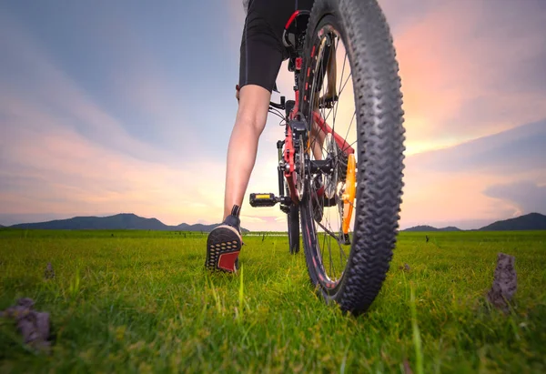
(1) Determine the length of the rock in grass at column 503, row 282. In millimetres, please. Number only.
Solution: 120
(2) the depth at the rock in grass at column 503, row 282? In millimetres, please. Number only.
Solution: 757
